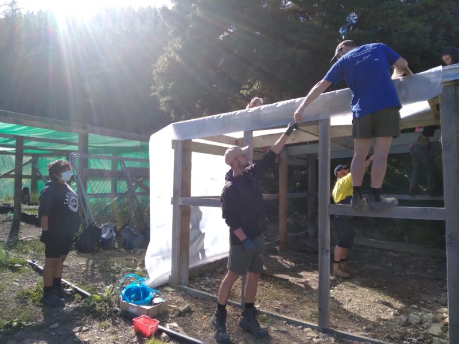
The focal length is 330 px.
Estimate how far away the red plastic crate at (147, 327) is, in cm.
318.0
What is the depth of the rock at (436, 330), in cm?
313.3
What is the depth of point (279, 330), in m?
3.219
